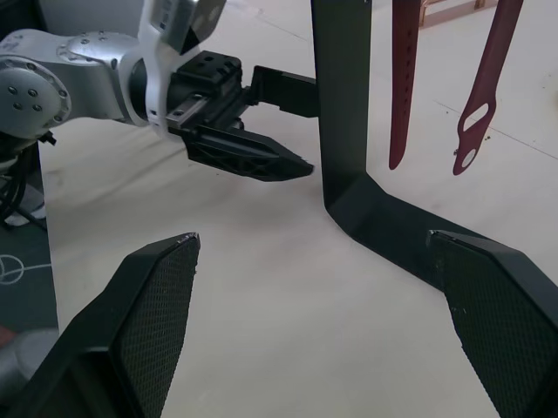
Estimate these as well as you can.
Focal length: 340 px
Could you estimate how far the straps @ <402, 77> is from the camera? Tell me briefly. The camera is 0.160 m from the straps @ <402, 77>.
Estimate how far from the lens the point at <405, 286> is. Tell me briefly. Maybe 0.217 m.
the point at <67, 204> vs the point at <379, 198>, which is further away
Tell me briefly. The point at <67, 204> is farther.
